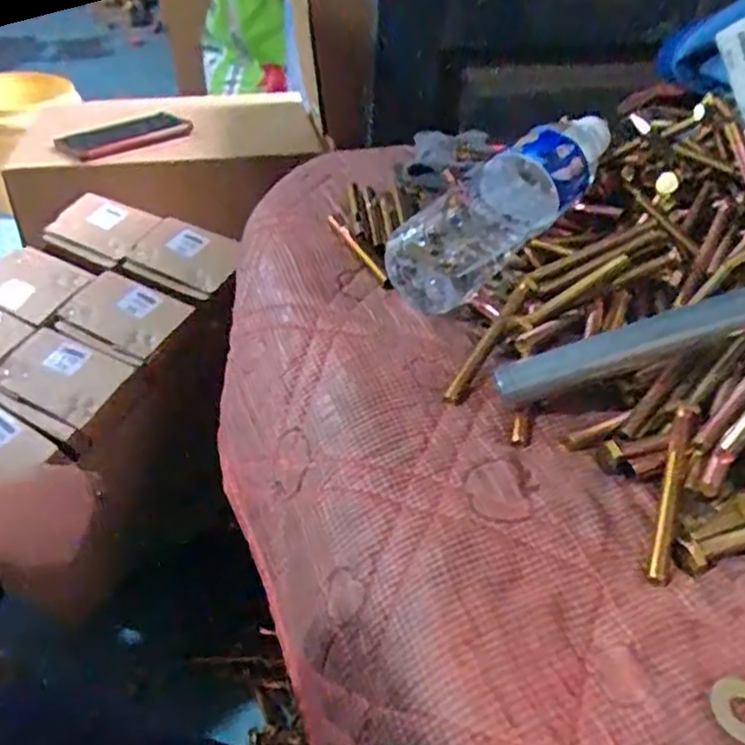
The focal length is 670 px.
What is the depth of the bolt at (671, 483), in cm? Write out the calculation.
Edge pixels: (686, 405), (656, 583)
True size ≈ 9.0 cm
Size in pixels = √((686 - 656)² + (583 - 405)²) = 181 px
Distance from the camera = focal length · true size / size in pixels = 670 · 9.0 / 181 = 33.3 cm
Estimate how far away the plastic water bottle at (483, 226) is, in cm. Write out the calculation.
Edge pixels: (399, 295), (606, 122)
True size ≈ 19.4 cm
Size in pixels = √((606 - 399)² + (295 - 122)²) = 270 px
Distance from the camera = focal length · true size / size in pixels = 670 · 19.4 / 270 = 48.1 cm
